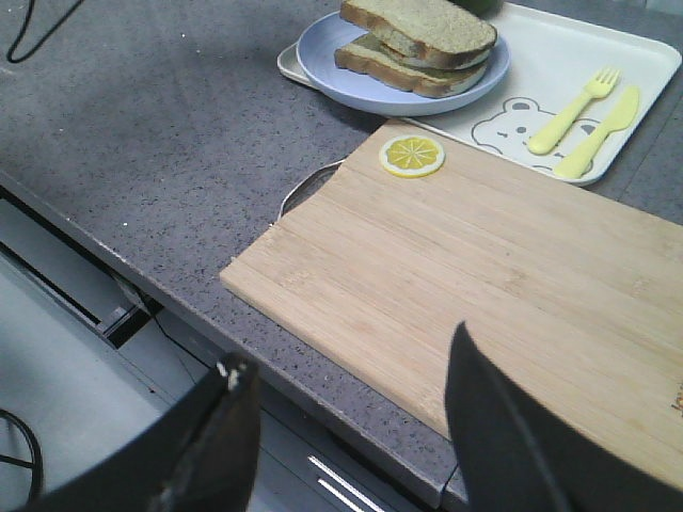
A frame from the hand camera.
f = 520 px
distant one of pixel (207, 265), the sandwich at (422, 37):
the sandwich at (422, 37)
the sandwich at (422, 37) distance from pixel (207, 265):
296 mm
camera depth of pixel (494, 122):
521 mm
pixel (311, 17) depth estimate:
698 mm
